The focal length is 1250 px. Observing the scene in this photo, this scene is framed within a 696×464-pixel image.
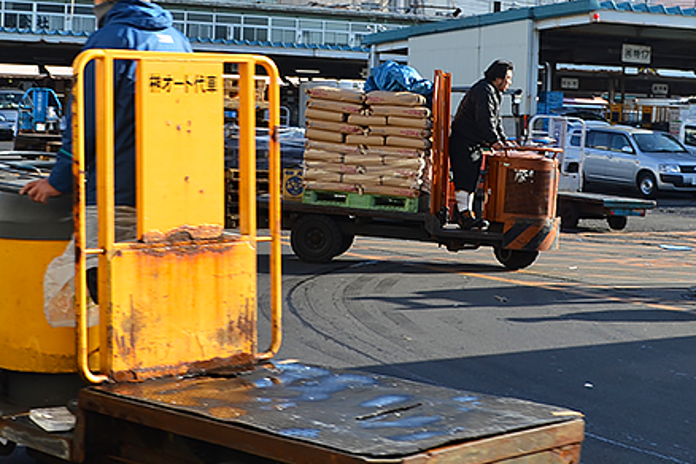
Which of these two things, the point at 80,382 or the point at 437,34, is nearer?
the point at 80,382

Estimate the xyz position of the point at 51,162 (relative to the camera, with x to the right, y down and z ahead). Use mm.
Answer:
(-1418, -332, 5951)

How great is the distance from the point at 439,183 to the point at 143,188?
30.8 ft

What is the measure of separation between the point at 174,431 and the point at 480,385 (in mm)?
3794

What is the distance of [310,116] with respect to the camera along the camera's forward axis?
14.9 metres

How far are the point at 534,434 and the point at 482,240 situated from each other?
1007cm

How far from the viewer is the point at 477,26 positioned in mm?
35141

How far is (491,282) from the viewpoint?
13642 millimetres

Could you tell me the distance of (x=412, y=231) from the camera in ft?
47.7

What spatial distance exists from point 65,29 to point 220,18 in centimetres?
807

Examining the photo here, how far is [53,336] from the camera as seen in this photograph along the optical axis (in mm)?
5579

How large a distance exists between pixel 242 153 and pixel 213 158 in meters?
0.17

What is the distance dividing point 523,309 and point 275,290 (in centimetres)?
628

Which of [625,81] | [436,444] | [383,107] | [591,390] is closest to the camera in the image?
[436,444]

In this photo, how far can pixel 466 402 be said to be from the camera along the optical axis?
4.90 m

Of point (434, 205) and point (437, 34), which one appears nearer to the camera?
point (434, 205)

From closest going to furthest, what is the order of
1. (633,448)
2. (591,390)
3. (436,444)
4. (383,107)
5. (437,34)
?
(436,444)
(633,448)
(591,390)
(383,107)
(437,34)

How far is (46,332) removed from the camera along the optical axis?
558 cm

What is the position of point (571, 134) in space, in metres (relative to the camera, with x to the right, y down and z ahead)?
(4.88, -2.14, 27.28)

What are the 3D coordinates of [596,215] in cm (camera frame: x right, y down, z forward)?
(415, -29, 2095)

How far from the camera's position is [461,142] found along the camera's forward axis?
1443 centimetres

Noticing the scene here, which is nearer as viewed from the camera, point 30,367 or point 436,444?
point 436,444

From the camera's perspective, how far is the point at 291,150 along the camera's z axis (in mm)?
18514
